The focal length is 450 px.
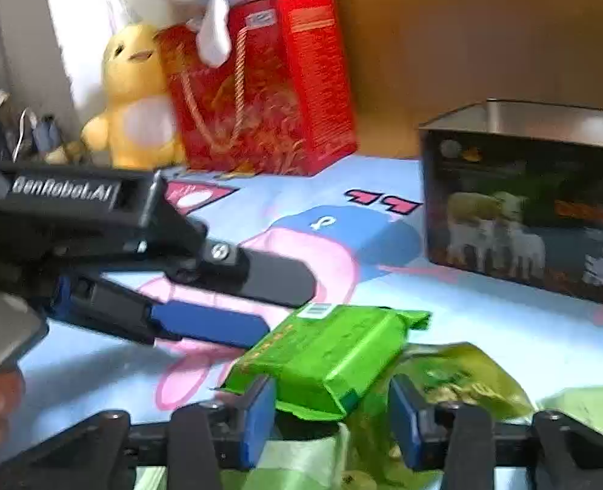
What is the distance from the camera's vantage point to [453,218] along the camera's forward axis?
243 millimetres

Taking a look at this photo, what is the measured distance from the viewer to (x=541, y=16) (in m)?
0.325

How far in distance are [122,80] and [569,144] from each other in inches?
20.40

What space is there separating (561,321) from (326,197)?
0.242m

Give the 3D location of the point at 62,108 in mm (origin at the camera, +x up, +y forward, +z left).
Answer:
(263, 744, 453)

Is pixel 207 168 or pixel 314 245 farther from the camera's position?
pixel 207 168

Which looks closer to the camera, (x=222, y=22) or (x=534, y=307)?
(x=534, y=307)

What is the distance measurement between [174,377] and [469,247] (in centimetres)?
17.5

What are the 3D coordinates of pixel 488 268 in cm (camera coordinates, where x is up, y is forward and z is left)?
(-1.2, 23.8, -10.5)

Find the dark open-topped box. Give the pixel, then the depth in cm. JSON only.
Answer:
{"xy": [595, 228], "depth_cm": 18.5}

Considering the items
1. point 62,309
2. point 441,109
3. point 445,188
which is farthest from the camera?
point 441,109

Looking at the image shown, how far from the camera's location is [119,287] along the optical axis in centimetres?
20.1

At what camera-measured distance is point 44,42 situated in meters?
0.689

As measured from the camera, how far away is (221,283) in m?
0.147

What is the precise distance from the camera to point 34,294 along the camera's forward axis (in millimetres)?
149

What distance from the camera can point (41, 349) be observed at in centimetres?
27.2

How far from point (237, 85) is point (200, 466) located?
1.419ft

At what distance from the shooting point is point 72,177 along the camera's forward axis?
0.114m
